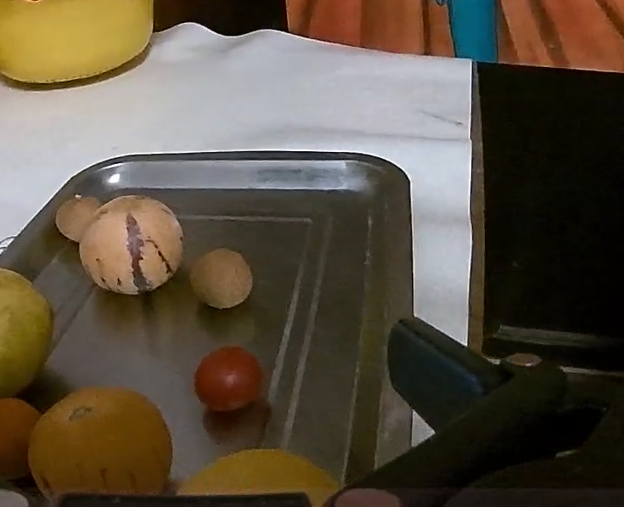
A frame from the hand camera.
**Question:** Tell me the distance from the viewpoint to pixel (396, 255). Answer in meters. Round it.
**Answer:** ~0.30 meters

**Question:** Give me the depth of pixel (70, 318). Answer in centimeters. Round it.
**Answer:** ~28 centimeters

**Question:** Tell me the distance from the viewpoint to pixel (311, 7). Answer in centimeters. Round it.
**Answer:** ~84 centimeters

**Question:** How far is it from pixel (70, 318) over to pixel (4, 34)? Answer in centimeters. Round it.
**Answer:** ~34 centimeters

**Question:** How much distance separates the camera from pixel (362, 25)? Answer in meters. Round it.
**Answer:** ~0.84 meters

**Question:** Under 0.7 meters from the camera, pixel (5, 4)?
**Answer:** Yep

